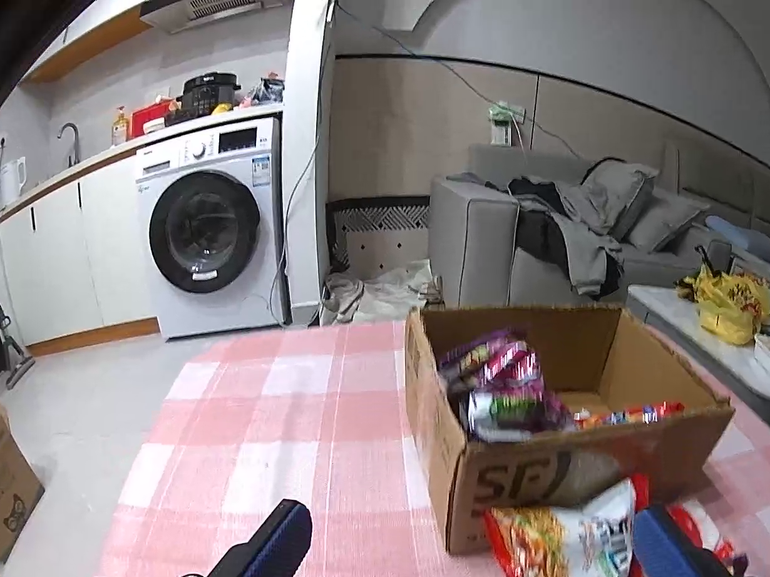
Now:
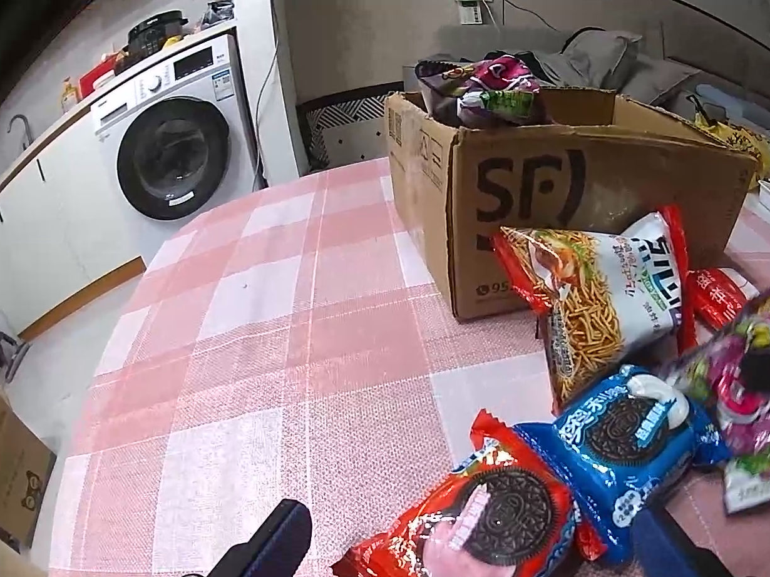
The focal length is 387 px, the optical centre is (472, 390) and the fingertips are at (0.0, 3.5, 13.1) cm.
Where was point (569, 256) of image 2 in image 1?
[541, 546]
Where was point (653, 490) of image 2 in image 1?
out of view
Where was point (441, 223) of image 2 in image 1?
[444, 494]
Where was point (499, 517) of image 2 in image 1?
out of view
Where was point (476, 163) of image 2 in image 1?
[477, 470]
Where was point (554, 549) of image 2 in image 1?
out of view
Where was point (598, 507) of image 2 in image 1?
out of view
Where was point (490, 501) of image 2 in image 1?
out of view
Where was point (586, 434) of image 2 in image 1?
out of view
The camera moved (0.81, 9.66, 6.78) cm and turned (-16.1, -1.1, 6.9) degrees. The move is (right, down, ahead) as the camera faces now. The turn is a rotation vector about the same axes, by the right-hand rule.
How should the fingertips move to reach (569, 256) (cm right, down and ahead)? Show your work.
Same point in image 1: (541, 546)
Lens distortion: too large to triangulate
Depth by eye ≈ 19.1 cm
Right of the camera ≈ 5.1 cm
Down from the camera ≈ -7.0 cm
From the fingertips = (right, down, depth) - fingertips = (5.1, -7.0, 19.1) - (0.0, 3.5, 13.1) = (5.1, -10.5, 6.0) cm
Would closing now pinch that exact spot? no
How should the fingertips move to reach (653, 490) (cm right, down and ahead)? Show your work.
Same point in image 1: out of view, so can't triangulate
Depth by eye ≈ 15.0 cm
Right of the camera ≈ 7.8 cm
Down from the camera ≈ 4.4 cm
From the fingertips = (right, down, depth) - fingertips = (7.8, 4.4, 15.0) - (0.0, 3.5, 13.1) = (7.8, 0.9, 1.9) cm
Would closing now pinch that exact spot? no
